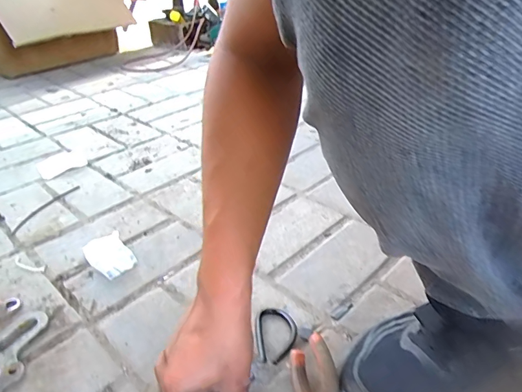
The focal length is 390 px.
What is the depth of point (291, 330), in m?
0.43
